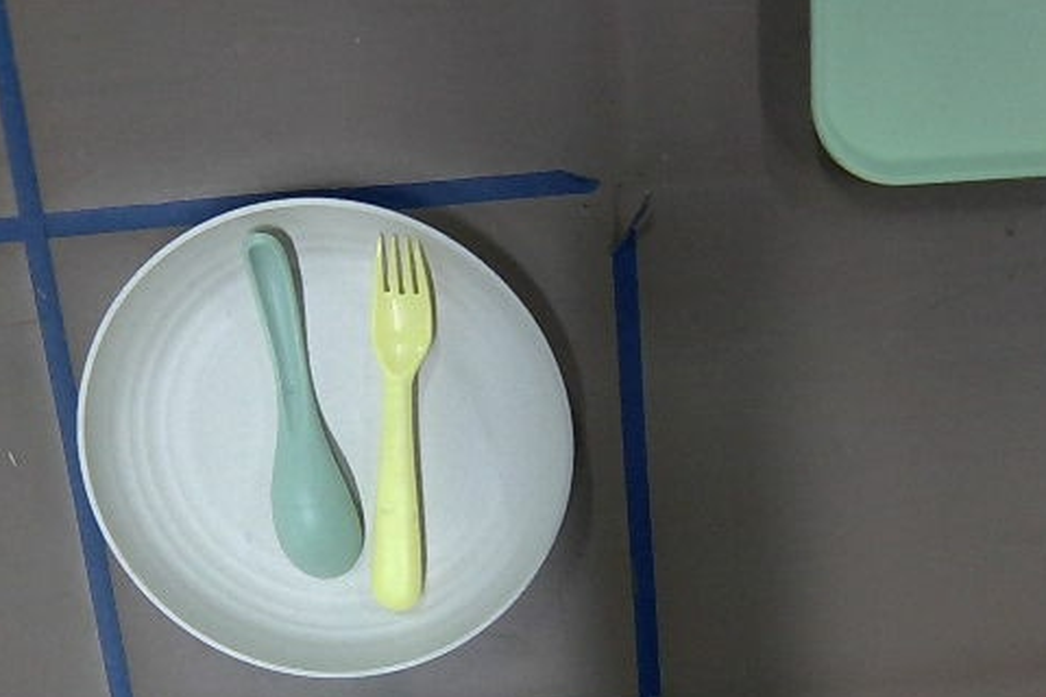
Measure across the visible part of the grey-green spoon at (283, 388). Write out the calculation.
Physical size: about 15.1 cm
Edge pixels: (246, 238), (331, 576)
Size in the image = sqrt((331 - 246)^2 + (576 - 238)^2) = 349 px
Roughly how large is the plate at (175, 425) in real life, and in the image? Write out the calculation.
Physical size: about 20.0 cm
Edge pixels: (79, 436), (572, 436)
Size in the image = 572 - 79 = 493 px
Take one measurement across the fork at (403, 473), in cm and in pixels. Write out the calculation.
Physical size: about 15.9 cm
Edge pixels: (403, 238), (403, 608)
Size in the image = 608 - 238 = 370 px
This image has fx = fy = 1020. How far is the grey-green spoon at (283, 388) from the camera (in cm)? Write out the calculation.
Depth = focal length * physical size / size in the image = 1020 * 15.1 / 349 = 44.1 cm
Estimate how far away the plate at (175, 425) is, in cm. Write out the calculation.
Depth = focal length * physical size / size in the image = 1020 * 20.0 / 493 = 41.4 cm
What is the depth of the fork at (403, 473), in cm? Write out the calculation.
Depth = focal length * physical size / size in the image = 1020 * 15.9 / 370 = 43.8 cm
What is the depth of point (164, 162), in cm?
40.8
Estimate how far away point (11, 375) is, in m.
0.43
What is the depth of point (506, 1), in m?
0.40
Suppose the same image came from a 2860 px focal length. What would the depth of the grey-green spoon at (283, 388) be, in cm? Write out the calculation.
Depth = focal length * physical size / size in the image = 2860 * 15.1 / 349 = 123.7 cm
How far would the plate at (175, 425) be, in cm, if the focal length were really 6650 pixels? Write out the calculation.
Depth = focal length * physical size / size in the image = 6650 * 20.0 / 493 = 269.8 cm
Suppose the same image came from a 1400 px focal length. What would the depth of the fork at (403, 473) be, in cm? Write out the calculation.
Depth = focal length * physical size / size in the image = 1400 * 15.9 / 370 = 60.2 cm
